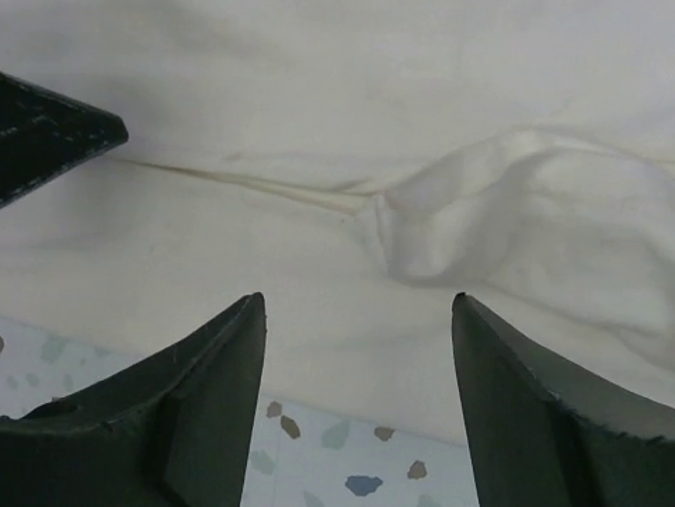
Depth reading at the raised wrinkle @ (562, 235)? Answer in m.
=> Close to 0.248 metres.
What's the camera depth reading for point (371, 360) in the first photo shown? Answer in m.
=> Estimated at 0.280 metres.
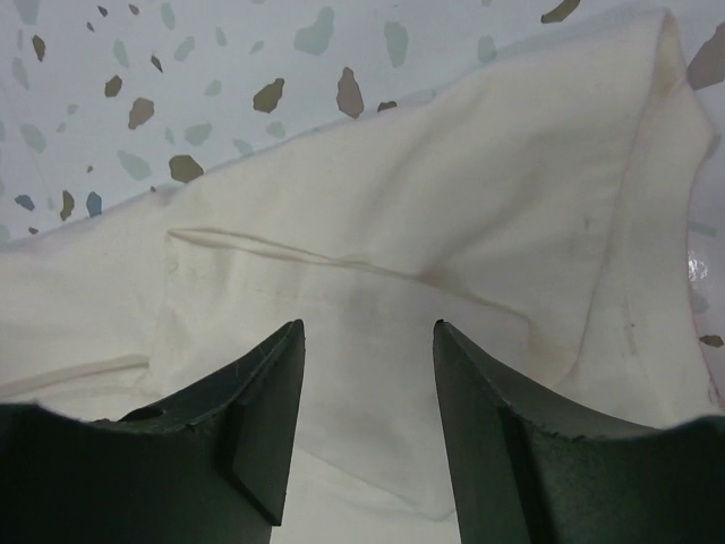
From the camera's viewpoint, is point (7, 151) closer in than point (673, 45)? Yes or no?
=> No.
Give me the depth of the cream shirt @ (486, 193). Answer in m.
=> 0.189 metres.
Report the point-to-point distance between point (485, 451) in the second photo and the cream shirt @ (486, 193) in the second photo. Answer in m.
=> Around 0.128 metres.
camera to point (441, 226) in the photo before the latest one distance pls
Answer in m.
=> 0.265 metres, roughly.
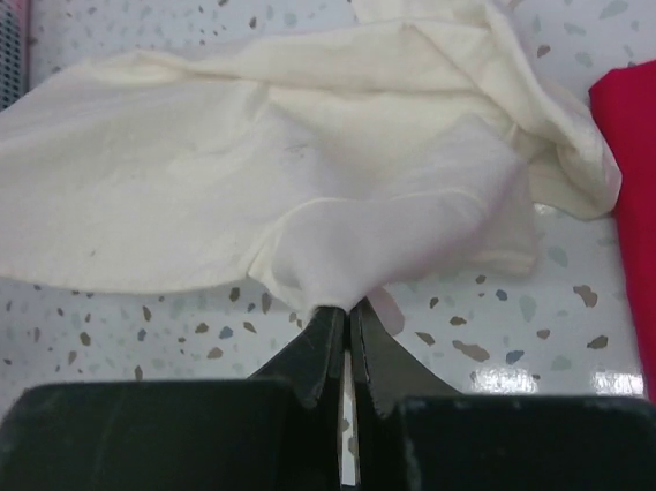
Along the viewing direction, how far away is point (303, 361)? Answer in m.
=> Maybe 0.088 metres.
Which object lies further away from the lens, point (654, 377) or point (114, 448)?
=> Point (654, 377), by depth.
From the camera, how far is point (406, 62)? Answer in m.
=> Its depth is about 0.339 metres.
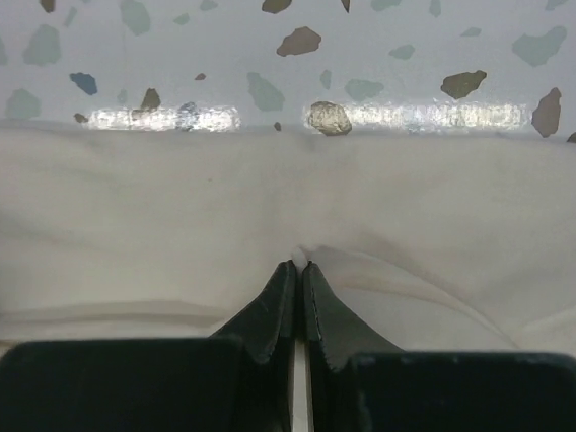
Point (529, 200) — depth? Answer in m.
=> The camera is 0.175 metres from point (529, 200).
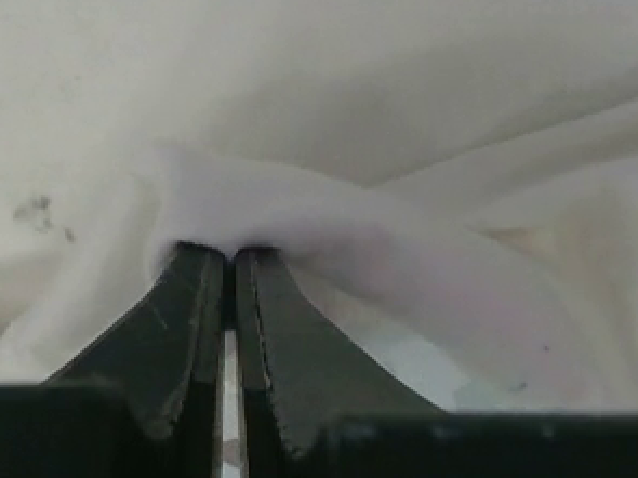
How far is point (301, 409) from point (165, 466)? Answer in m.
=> Roughly 0.031 metres in a straight line.
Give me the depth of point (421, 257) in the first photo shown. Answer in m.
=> It's roughly 0.269 metres from the lens.
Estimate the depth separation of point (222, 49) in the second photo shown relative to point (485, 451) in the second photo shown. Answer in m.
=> I'd say 0.121 metres.
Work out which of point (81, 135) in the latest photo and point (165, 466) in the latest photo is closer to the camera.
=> Point (165, 466) in the latest photo.
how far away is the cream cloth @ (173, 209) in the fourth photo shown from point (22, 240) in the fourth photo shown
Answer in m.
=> 0.098 metres
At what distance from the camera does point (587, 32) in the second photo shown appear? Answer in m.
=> 0.160 metres, roughly.
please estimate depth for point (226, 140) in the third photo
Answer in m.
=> Estimated at 0.381 metres.
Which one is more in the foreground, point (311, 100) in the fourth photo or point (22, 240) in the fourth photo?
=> point (311, 100) in the fourth photo
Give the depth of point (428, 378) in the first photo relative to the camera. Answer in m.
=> About 0.270 metres.
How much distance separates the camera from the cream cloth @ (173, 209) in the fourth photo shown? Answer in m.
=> Roughly 0.195 metres from the viewpoint.
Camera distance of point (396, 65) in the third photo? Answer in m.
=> It's about 0.343 metres away.
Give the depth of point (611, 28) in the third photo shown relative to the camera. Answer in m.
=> The camera is 0.331 metres from point (611, 28) in the third photo shown.
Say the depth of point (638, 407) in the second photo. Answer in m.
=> Depth: 0.190 metres.
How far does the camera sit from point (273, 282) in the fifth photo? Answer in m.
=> 0.115 metres or so.
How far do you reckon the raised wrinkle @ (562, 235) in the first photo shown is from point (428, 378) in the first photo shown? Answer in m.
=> 0.093 metres or so.
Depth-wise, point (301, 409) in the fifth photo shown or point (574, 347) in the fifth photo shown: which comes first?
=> point (301, 409) in the fifth photo shown
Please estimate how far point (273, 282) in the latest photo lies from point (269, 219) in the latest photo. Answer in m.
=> ~0.033 metres
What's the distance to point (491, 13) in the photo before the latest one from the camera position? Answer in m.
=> Looks like 0.171 metres.
